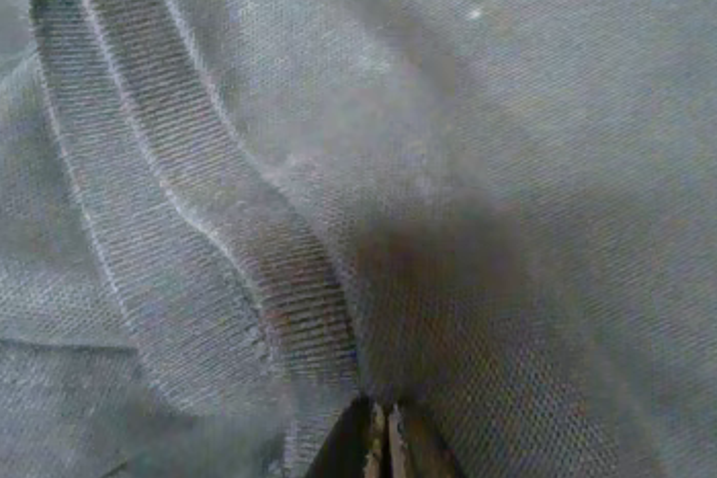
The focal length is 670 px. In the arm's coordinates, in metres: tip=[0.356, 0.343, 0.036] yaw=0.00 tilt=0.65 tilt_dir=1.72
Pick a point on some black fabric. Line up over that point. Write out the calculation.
Black fabric: at (504, 124)
Where the gripper would land: (407, 407)
Error right in the picture ≈ 0.021 m
Error up in the picture ≈ 0.059 m
Picture right, in the arm's axes = (cos(yaw), sin(yaw)) = (cos(0.00), sin(0.00)) = (1.000, 0.000)
Picture up, in the arm's axes = (-sin(yaw), cos(yaw)) = (0.000, 1.000)
Move = error right · picture right + error up · picture up = 0.021 · (1.000, 0.000) + 0.059 · (0.000, 1.000) = (0.021, 0.059) m
Target = tip + move = (0.356, 0.343) + (0.021, 0.059) = (0.377, 0.402) m
Length of the move = √(0.021² + 0.059²) = 0.063 m
Lined up already (within 0.02 m)? 0.063 ≥ 0.02, so no
